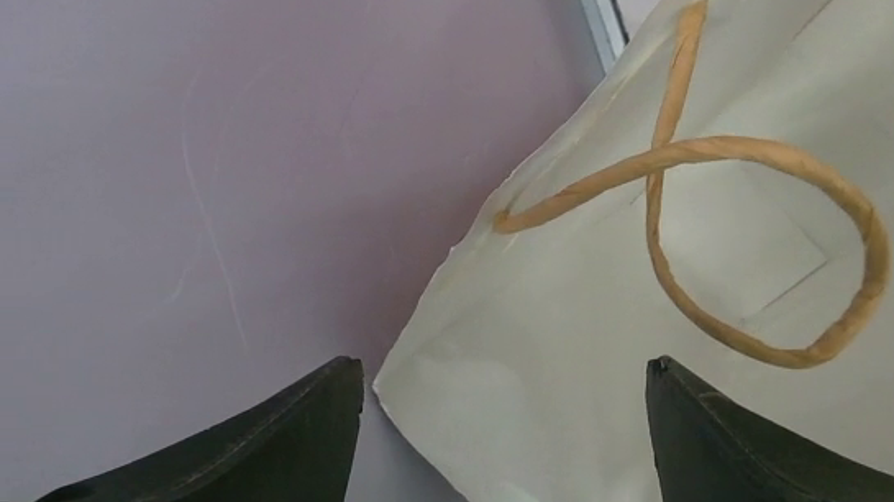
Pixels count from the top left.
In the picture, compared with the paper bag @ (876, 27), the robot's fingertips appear lower.
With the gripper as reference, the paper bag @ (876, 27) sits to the right.
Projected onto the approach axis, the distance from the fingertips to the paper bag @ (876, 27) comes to 9.7 in.
